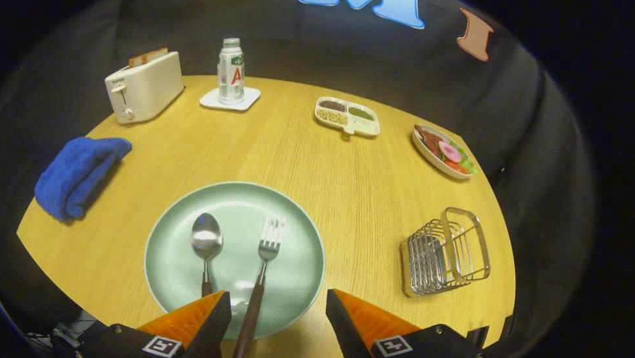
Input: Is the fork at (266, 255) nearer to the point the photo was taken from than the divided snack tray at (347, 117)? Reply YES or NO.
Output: YES.
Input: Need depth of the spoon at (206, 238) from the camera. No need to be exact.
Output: About 22 centimeters.
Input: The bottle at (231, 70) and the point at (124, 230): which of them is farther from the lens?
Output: The bottle at (231, 70).
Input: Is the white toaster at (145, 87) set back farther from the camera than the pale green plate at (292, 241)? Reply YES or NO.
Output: YES.
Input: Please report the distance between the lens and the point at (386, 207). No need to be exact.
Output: About 33 centimeters.
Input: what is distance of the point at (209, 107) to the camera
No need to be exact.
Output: About 45 centimeters.
